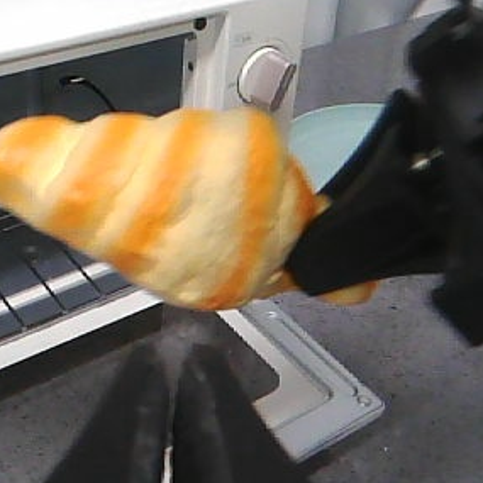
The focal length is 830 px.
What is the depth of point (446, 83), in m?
0.260
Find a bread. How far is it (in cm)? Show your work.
Pixel: (192, 200)
Opposite edges: (7, 209), (319, 209)
Size in the image = 319 - 7 = 312 px
Real size: about 10.8 cm
Distance = focal length * real size / size in the image = 830 * 10.8 / 312 = 28.7 cm
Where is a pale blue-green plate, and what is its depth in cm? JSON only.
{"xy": [322, 138], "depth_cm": 72.3}
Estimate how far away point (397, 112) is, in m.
0.266
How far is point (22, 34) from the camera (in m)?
0.393
